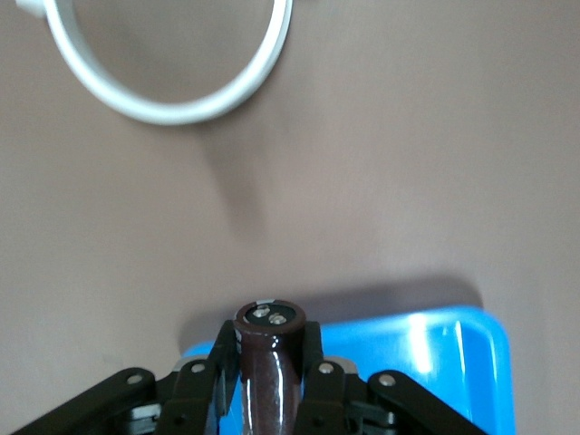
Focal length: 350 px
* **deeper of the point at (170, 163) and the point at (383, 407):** the point at (170, 163)
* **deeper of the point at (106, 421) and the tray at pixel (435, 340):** the tray at pixel (435, 340)
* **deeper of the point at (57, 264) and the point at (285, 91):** the point at (57, 264)
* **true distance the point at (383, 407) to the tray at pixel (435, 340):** 21.4 cm
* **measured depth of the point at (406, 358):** 29.7 cm
